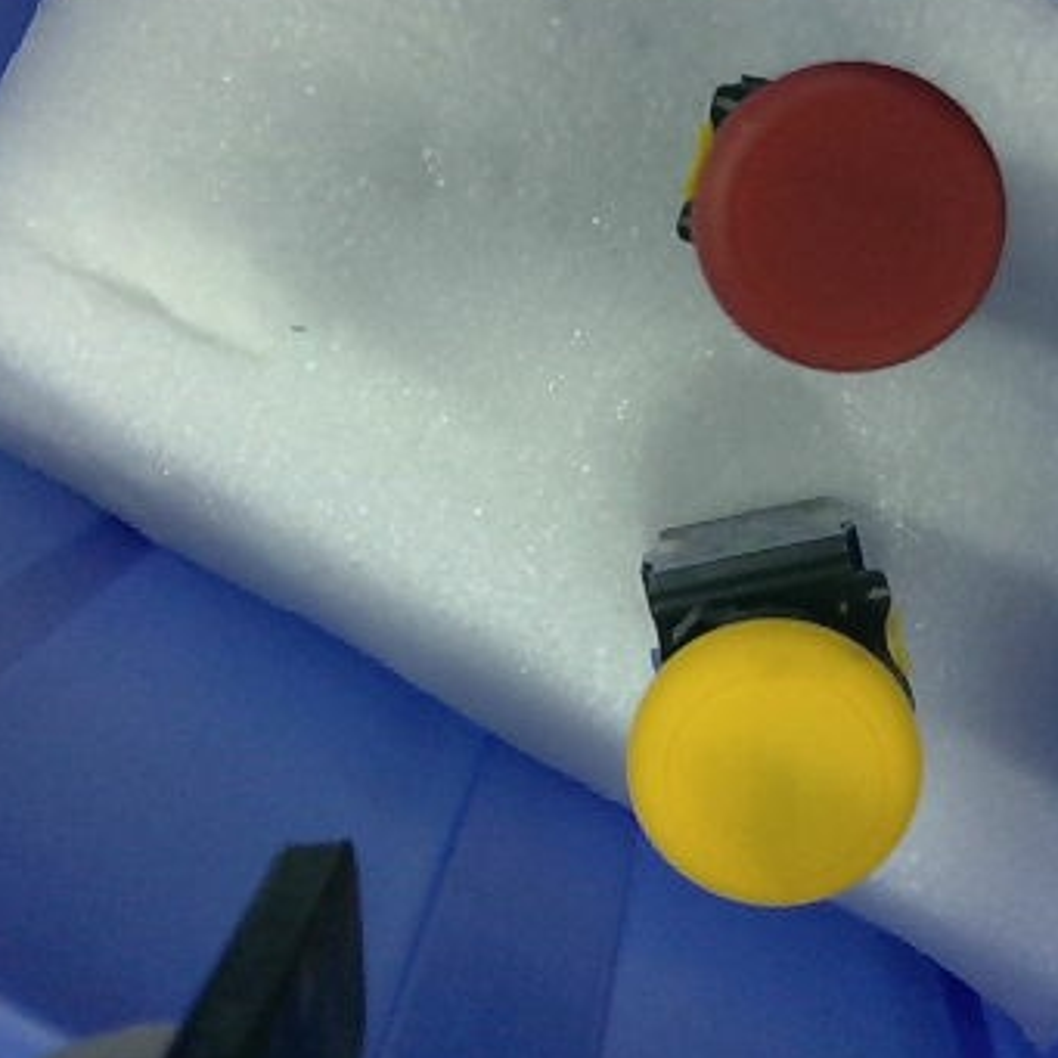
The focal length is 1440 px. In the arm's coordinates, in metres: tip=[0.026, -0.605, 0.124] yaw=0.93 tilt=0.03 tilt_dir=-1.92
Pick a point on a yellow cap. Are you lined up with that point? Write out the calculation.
Yellow cap: pixel (774, 755)
Spot straight below the gripper: (779, 777)
Gap right in the image: about 0.000 m
Gap up in the image: about 0.002 m
Image right, in the arm's axes = (cos(yaw), sin(yaw)) = (cos(0.93), sin(0.93)) = (0.598, 0.802)
Image up, in the arm's axes = (-sin(yaw), cos(yaw)) = (-0.802, 0.598)
Move = gap right * image right + gap up * image up = 0.000 * (0.598, 0.802) + 0.002 * (-0.802, 0.598) = (-0.002, 0.001) m
New position = tip + move = (0.026, -0.605) + (-0.002, 0.001) = (0.024, -0.604) m
Length of the move = sqrt((-0.002)^2 + 0.001^2) = 0.002 m
Lined up (within 0.02 m)? 0.002 < 0.02, so yes
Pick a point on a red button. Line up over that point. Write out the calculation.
Red button: pixel (848, 197)
Spot straight below the gripper: (779, 777)
Gap right in the image: about 0.009 m
Gap up in the image: about 0.074 m
Image right, in the arm's axes = (cos(yaw), sin(yaw)) = (cos(0.93), sin(0.93)) = (0.598, 0.802)
Image up, in the arm's axes = (-sin(yaw), cos(yaw)) = (-0.802, 0.598)
Move = gap right * image right + gap up * image up = 0.009 * (0.598, 0.802) + 0.074 * (-0.802, 0.598) = (-0.054, 0.051) m
New position = tip + move = (0.026, -0.605) + (-0.054, 0.051) = (-0.028, -0.554) m
Length of the move = sqrt((-0.054)^2 + 0.051^2) = 0.074 m
Lined up to begin with (within 0.02 m)? 0.074 >= 0.02, so no
